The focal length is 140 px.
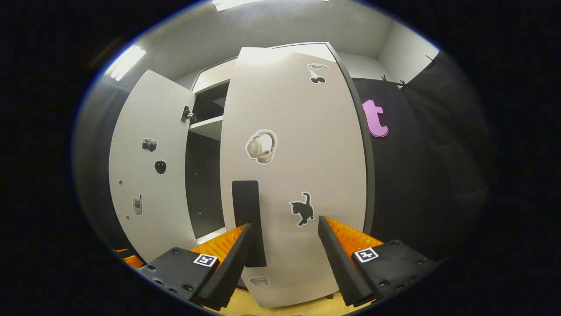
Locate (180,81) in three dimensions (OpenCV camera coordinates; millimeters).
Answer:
(-1300, -1174, 1162)

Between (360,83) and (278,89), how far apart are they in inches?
32.39

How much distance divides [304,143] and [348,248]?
168 mm

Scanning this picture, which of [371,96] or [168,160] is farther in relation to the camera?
[371,96]

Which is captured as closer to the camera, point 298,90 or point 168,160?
point 298,90

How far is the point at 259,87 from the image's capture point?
8.82 inches

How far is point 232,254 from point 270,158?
0.505 feet

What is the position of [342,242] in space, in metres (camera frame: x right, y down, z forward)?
(0.051, 0.076, 0.090)

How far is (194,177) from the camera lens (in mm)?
391

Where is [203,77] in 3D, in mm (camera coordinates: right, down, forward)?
(-274, -336, 348)

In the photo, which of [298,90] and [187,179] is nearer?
[298,90]

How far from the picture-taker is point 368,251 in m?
0.062

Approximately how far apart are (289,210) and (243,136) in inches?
5.81

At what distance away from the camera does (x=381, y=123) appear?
0.624 metres

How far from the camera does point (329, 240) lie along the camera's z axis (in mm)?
101

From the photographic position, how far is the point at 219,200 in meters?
0.514

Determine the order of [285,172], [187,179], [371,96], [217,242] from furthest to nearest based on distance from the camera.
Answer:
[371,96]
[187,179]
[285,172]
[217,242]

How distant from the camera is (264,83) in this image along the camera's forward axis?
0.225 metres

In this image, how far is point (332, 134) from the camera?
207mm

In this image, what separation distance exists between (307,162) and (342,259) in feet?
0.514

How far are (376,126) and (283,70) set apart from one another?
66.3 cm

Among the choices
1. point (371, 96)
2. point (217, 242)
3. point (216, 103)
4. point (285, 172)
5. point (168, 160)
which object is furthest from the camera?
point (371, 96)

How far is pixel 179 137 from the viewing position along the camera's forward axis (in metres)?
0.320
